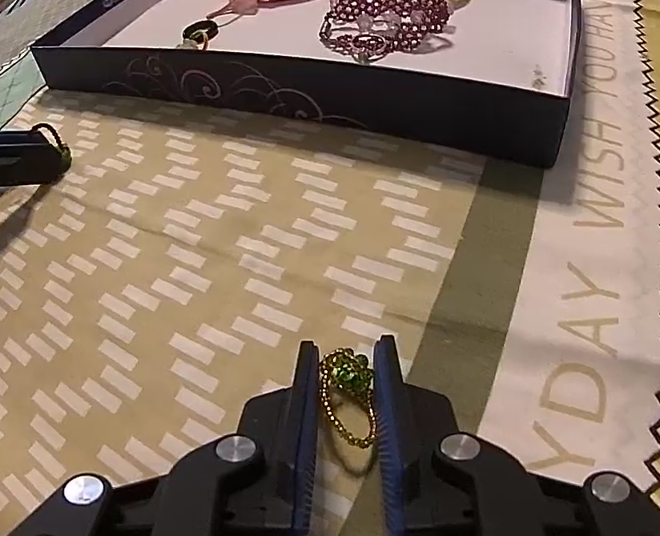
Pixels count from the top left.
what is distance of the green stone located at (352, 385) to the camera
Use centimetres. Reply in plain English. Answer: Along the camera's viewing axis, the green stone located at (352, 385) is 12.7 cm out.
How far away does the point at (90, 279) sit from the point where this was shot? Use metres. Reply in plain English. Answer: The point at (90, 279) appears at a camera distance of 0.163 m.
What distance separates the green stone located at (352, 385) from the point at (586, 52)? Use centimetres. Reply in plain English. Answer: In the real scene, the green stone located at (352, 385) and the point at (586, 52) are separated by 21.3 cm, point to point.
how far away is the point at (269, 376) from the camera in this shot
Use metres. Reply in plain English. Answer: The z-distance from the camera to the point at (269, 376) is 0.134 m.
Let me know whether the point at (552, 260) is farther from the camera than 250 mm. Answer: no
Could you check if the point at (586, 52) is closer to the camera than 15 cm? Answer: no
